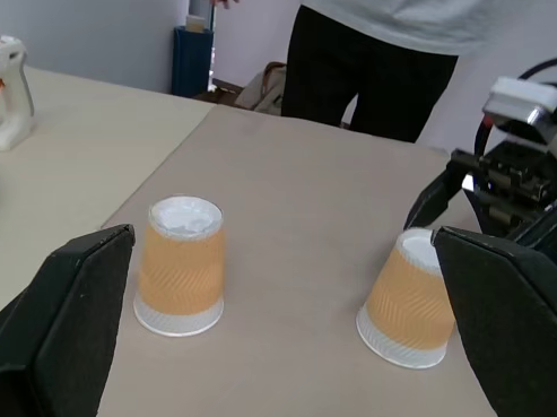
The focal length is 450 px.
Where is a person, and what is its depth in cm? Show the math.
Position in the image: (392, 19)
Endpoints: (301, 3), (479, 44)
Size in pixels = √((479 - 301)² + (44 - 3)²) = 183 px
Physical size ≈ 33.8 cm
Depth = focal length · physical size / size in pixels = 450 · 33.8 / 183 = 83.1 cm
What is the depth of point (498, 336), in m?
0.079
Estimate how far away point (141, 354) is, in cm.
31.4
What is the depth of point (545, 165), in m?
0.314
